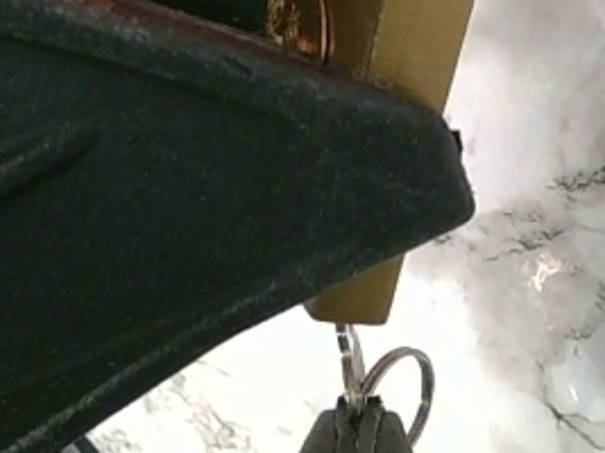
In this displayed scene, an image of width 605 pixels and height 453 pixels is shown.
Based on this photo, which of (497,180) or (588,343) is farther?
(497,180)

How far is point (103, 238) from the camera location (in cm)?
8.2

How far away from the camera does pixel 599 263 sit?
21.0 cm

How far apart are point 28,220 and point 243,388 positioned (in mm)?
244

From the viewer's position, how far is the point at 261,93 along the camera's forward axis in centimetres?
7.8

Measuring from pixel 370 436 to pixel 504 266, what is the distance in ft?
0.377

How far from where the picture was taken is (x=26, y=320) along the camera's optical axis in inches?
3.30

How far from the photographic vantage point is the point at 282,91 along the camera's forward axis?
3.08 inches

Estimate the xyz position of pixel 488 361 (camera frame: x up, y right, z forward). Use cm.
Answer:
(-3.6, 5.0, 23.5)

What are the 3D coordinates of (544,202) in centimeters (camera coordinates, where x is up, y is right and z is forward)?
(0.6, 6.2, 22.3)

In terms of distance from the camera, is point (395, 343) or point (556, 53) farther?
point (395, 343)

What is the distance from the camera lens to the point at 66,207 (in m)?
0.080

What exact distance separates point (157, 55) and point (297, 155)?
1.5 cm

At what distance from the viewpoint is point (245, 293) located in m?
0.087

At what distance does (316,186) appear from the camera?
83mm

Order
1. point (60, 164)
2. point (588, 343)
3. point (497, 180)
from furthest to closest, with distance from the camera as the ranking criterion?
point (497, 180) → point (588, 343) → point (60, 164)

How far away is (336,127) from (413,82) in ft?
0.034

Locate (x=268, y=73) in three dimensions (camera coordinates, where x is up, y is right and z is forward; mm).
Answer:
(13, -3, 78)

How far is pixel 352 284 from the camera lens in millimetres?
97

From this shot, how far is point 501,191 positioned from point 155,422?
0.628 feet

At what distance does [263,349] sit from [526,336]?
109 mm

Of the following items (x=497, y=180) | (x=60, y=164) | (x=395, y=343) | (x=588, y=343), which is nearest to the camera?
(x=60, y=164)

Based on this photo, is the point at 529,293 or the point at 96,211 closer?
the point at 96,211
